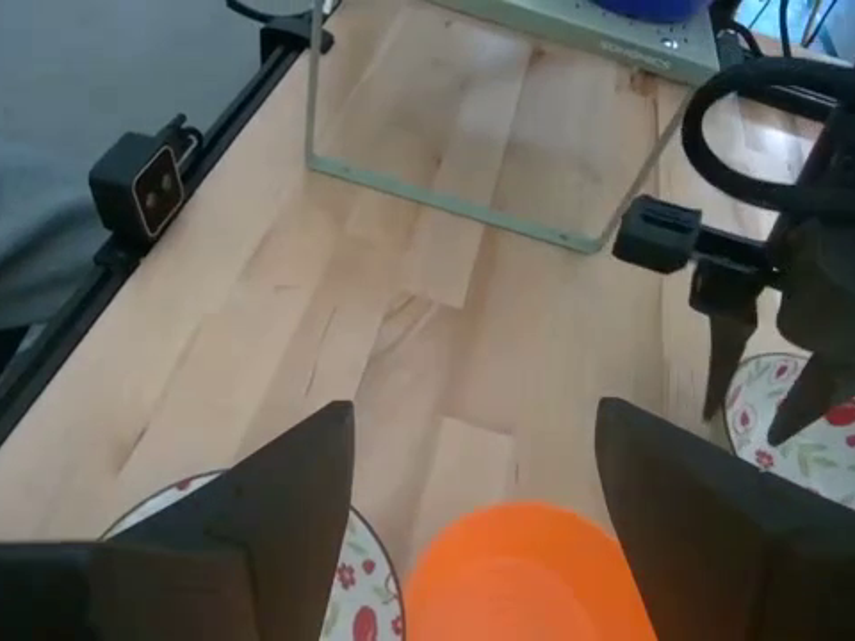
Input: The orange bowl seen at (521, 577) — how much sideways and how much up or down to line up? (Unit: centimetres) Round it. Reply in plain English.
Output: The alignment correction needed for the orange bowl seen at (521, 577) in the end effector's frame is 4 cm right and 16 cm down.
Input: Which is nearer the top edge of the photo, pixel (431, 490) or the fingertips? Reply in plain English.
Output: The fingertips are closer to the top edge than pixel (431, 490).
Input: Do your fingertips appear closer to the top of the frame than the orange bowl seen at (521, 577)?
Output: Yes.
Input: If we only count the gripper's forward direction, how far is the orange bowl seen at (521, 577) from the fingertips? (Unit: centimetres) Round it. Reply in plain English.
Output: Along where the gripper points, the separation between its tips and the orange bowl seen at (521, 577) is 12 cm.
